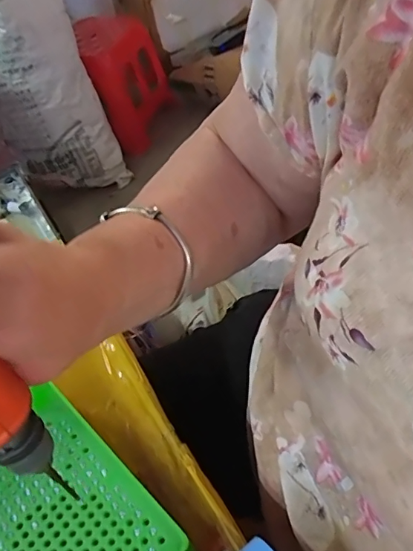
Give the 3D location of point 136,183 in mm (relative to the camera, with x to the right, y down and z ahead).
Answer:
(-250, -327, 1682)

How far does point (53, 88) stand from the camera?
1301 millimetres

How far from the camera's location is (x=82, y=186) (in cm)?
155.1

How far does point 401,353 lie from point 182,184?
0.537 feet

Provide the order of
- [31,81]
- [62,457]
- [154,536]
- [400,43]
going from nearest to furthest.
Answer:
[400,43]
[154,536]
[62,457]
[31,81]

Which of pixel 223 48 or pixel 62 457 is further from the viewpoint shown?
pixel 223 48

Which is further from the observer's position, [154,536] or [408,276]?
[154,536]

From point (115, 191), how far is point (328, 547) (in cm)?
146.7

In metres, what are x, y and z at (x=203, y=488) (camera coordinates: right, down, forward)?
(-0.002, 0.128, 0.277)

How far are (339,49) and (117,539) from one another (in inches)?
11.07

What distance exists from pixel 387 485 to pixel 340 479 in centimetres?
4.8

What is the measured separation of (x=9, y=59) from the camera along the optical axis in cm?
121.2

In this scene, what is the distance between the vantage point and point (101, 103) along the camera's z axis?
1552 millimetres

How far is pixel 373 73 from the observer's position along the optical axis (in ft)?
0.634

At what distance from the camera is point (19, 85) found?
1.280m

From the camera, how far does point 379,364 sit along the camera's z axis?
0.669ft

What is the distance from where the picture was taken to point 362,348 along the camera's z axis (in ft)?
0.687

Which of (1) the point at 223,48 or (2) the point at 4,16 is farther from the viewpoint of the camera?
(1) the point at 223,48

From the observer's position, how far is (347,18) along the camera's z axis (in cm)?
20.1

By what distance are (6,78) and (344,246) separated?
51.25 inches

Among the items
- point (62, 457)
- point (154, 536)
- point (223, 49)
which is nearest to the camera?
point (154, 536)

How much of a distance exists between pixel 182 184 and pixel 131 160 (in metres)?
1.420

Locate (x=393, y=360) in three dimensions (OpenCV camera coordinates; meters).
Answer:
(0.079, 0.036, 0.197)
